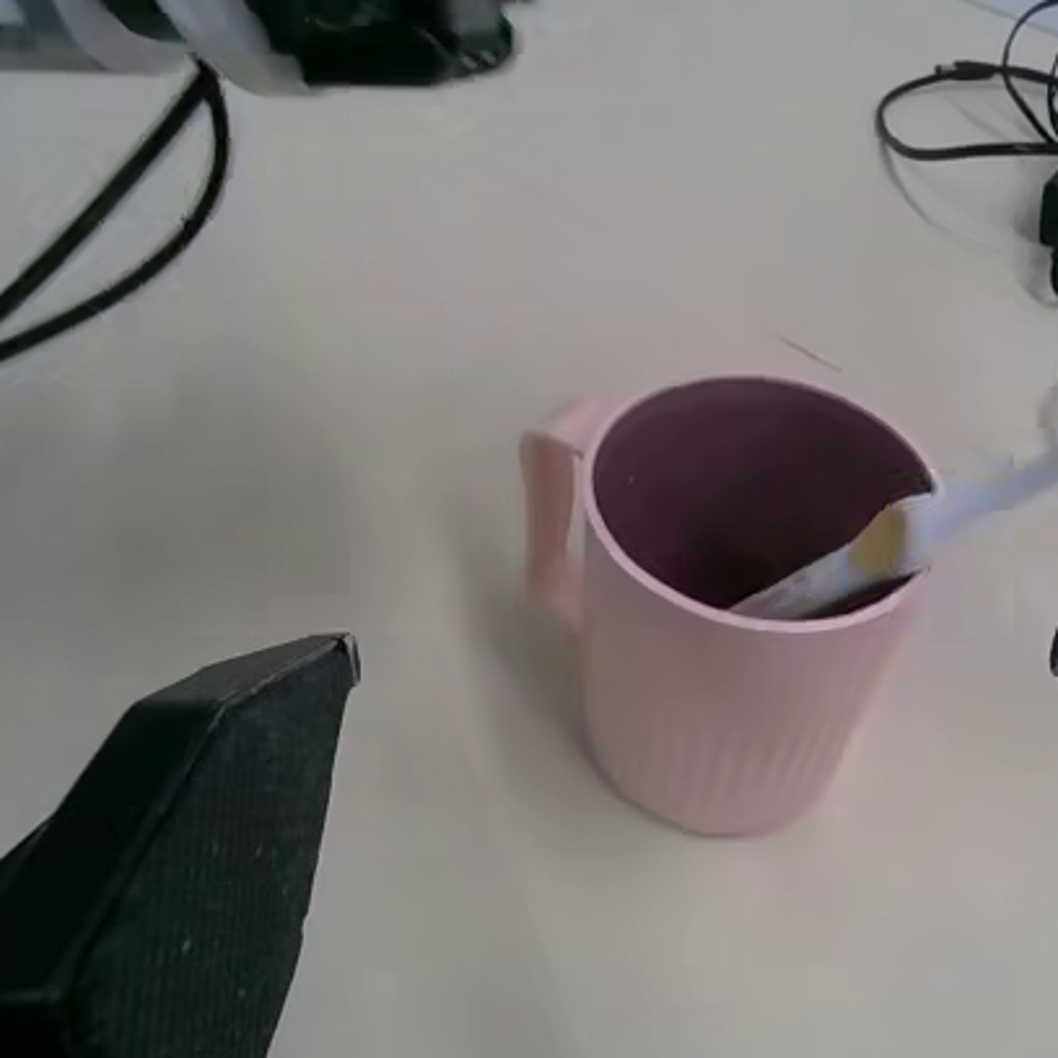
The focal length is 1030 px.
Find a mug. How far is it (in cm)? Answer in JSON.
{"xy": [714, 748], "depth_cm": 23.6}
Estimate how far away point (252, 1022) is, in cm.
7.6
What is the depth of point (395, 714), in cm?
29.6
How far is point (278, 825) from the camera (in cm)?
8.2
